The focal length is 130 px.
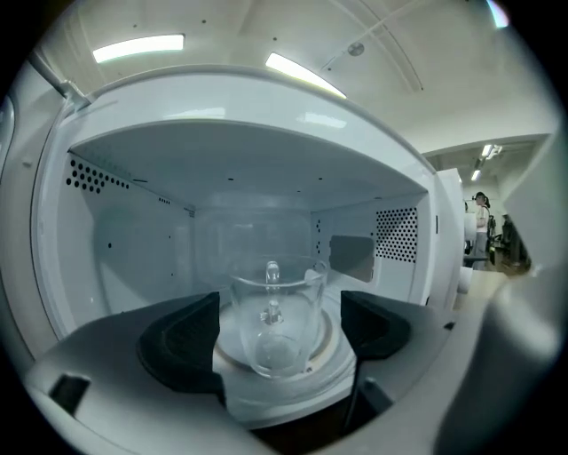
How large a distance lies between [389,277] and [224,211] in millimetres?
321

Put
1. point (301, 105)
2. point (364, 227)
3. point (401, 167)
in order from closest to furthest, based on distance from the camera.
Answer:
point (301, 105), point (401, 167), point (364, 227)

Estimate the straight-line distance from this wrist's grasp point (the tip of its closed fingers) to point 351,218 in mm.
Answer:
177

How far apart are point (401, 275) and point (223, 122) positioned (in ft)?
0.748

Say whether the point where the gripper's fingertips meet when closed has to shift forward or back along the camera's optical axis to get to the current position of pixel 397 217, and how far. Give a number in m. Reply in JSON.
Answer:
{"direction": "forward", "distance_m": 0.033}

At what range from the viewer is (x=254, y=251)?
310mm

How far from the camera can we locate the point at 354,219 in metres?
0.219

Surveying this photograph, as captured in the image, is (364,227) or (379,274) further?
(364,227)

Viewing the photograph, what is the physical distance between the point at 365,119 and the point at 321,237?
273mm

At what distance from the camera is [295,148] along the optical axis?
0.266 feet

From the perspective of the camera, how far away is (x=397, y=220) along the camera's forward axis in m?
0.143

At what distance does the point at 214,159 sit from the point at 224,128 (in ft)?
0.137

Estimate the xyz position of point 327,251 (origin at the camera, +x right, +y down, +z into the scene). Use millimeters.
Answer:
(99, 56, 300)

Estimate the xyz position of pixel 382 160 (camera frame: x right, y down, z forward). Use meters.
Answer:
(0.068, -0.046, 0.075)

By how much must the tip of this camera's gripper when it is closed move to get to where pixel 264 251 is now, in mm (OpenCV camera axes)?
(-54, 3, 208)

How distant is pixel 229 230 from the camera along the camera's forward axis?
0.942 feet

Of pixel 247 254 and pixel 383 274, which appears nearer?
pixel 383 274

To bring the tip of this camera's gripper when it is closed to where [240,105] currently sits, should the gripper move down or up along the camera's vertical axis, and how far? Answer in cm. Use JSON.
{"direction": "up", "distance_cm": 11.8}

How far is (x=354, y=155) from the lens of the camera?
0.237 ft

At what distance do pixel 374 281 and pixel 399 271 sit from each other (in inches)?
1.82

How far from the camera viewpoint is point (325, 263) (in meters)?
0.305

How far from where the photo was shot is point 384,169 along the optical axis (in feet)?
0.268

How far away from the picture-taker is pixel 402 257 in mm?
135

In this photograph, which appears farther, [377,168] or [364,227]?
[364,227]

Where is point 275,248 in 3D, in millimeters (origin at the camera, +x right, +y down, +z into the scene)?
(-21, 51, 326)

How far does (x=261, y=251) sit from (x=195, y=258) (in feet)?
0.491

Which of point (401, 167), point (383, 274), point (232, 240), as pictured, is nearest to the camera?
point (401, 167)
